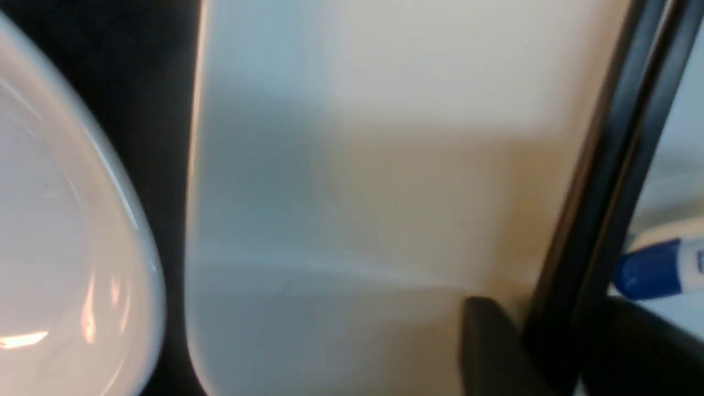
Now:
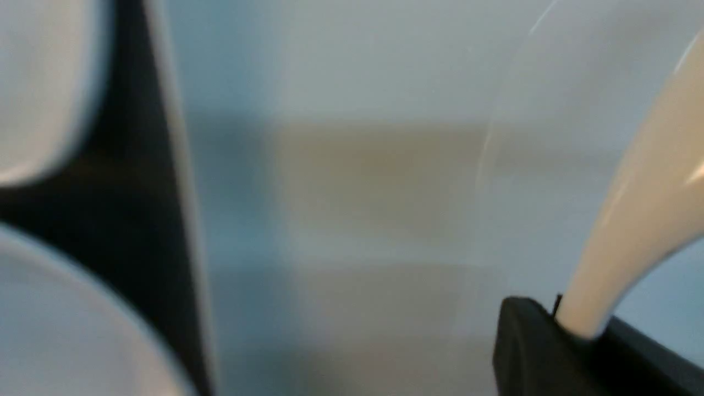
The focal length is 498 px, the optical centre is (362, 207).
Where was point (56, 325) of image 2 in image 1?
[41, 181]
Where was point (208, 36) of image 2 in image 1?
out of view
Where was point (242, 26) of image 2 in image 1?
out of view
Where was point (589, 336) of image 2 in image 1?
on the gripper
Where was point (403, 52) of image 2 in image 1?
out of view
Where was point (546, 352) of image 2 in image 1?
on the gripper
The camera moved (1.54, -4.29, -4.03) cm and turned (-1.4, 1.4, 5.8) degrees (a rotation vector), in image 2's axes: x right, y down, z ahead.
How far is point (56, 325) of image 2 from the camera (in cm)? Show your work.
In image 1: (41, 181)
Lens distortion: small
Corrected for the turn = (41, 181) rotated by (1.4, -1.4, -5.8) degrees = (22, 202)
Parallax in y = 202 - 325 = -123 px
Pixels from centre = 202 - 207 = -5 px
Depth = (focal length * move down - pixels from centre * move ahead) / parallax = (498 * (-4.29) - (-5) * (-4.03)) / (-123) = (-2136.42 - 20.15) / (-123) = -2156.57 / (-123) = 17.5 cm
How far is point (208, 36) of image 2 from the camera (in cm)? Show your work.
In image 1: out of view, so can't triangulate
Depth ~ 13.0 cm
